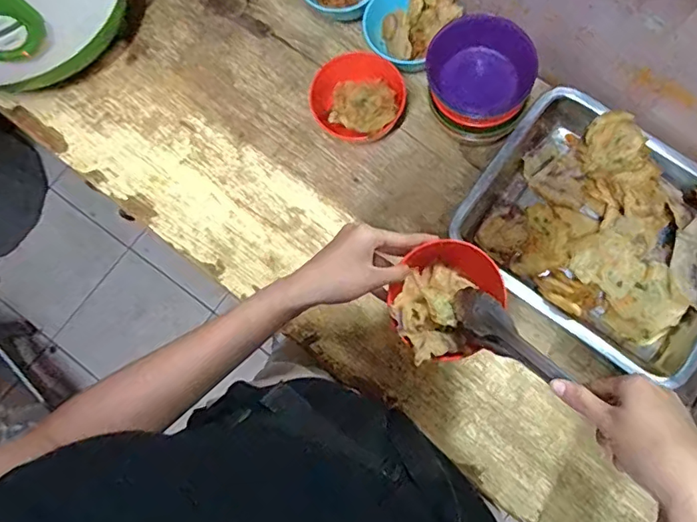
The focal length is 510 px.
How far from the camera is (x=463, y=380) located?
563 millimetres

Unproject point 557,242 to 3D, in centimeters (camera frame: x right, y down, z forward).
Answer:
(23.1, -2.0, 52.9)

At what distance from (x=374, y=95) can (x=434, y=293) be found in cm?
25.3

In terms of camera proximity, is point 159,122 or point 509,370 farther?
point 159,122

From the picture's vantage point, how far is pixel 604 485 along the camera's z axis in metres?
0.521

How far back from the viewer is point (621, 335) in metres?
0.537

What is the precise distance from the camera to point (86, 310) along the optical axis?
1.441m

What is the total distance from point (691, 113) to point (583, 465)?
0.391 meters

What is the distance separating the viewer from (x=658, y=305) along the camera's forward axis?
52.0 centimetres

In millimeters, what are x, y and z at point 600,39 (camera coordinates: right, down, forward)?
(263, -232, 480)

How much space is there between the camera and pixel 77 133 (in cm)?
68.5

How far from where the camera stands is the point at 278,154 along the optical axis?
64.3cm

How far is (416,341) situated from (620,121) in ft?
1.115

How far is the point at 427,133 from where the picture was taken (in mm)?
610

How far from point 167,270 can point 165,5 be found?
896 millimetres

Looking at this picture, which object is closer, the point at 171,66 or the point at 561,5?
the point at 561,5

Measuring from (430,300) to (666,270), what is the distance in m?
0.275

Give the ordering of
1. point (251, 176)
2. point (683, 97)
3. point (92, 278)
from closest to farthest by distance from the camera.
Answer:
point (683, 97) < point (251, 176) < point (92, 278)

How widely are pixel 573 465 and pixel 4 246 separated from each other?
4.809ft

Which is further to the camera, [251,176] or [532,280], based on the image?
[251,176]

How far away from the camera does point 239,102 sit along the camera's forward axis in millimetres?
660

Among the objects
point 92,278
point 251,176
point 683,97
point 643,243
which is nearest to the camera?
point 683,97

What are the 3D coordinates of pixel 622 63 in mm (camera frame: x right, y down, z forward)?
(290, -210, 485)
